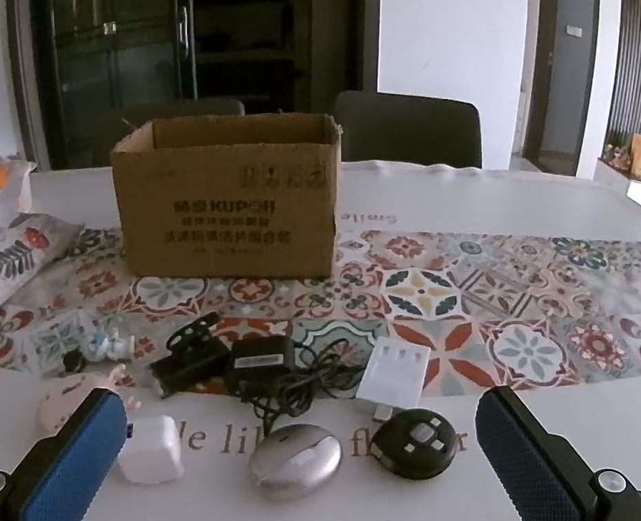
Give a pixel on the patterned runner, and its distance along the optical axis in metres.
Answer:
[501, 305], 0.436 metres

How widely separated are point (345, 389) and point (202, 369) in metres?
0.117

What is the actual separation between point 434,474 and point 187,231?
325mm

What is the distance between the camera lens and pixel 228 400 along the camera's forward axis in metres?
0.320

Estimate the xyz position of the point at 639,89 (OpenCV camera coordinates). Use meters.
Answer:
(2.167, -1.155, 2.119)

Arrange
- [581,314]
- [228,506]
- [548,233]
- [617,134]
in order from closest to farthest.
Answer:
[228,506], [581,314], [548,233], [617,134]

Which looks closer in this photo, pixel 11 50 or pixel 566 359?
pixel 566 359

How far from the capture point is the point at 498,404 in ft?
0.312

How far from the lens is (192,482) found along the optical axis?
0.254m

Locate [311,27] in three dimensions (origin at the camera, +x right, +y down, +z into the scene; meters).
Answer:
(-0.028, -0.975, 1.601)

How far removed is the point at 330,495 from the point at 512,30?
5.685 ft

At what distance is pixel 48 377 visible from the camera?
1.053 ft

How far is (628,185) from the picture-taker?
6.745 ft

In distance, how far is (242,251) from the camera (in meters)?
0.442

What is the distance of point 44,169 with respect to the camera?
1673 millimetres

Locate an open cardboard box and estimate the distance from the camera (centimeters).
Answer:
(227, 201), 41.1 centimeters

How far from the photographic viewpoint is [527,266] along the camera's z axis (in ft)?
1.662

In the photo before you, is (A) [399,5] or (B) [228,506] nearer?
(B) [228,506]

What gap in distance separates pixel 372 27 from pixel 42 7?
1432 millimetres
